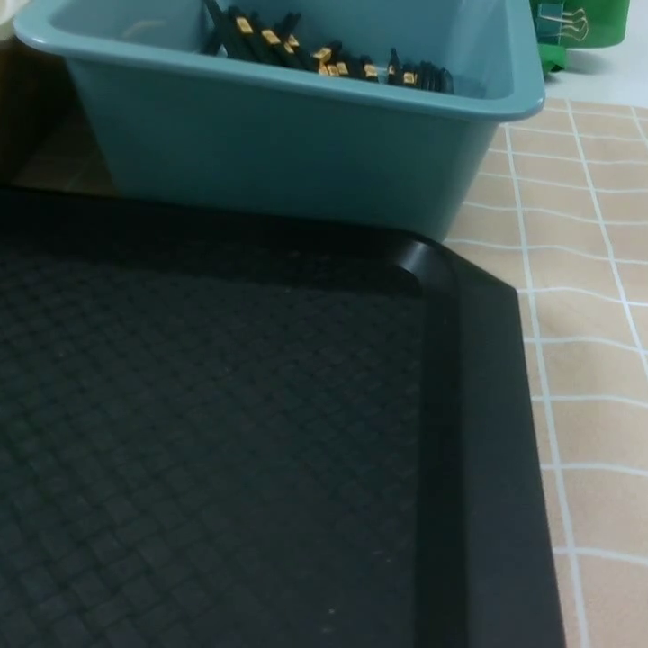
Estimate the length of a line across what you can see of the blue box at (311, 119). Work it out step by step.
Real size ≈ 18.3 cm
Edges: (89, 119), (520, 119)
Size in pixels = 520 - 89 = 431 px
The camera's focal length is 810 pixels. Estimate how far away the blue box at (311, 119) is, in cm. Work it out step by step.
Depth = focal length · real size / size in pixels = 810 · 18.3 / 431 = 34.4 cm
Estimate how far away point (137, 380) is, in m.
0.305
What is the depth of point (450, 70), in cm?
56.4
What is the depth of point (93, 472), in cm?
26.8
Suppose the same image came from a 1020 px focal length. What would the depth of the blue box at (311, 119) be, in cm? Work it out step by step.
Depth = focal length · real size / size in pixels = 1020 · 18.3 / 431 = 43.3 cm
